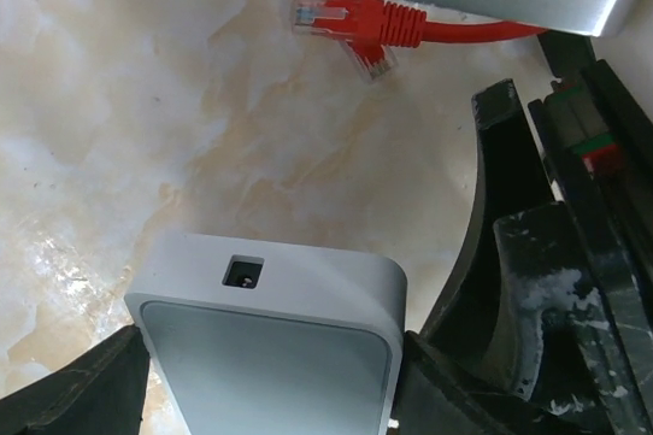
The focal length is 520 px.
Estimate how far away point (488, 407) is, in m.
0.090
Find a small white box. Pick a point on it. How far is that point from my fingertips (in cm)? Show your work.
Where the fingertips would meet: at (267, 345), depth ~ 14.9 cm
Small white box: at (271, 318), depth ~ 12.0 cm
Forward = object depth - fingertip depth = 12.0 - 14.9 = -2.9 cm
Right of the fingertips ~ 0.1 cm
Down from the fingertips ~ -1.0 cm
Total distance = sqrt(forward**2 + right**2 + down**2) = sqrt((-2.9)**2 + 0.1**2 + (-1.0)**2) = 3.1 cm
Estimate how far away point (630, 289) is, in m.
0.082
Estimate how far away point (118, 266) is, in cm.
21.0
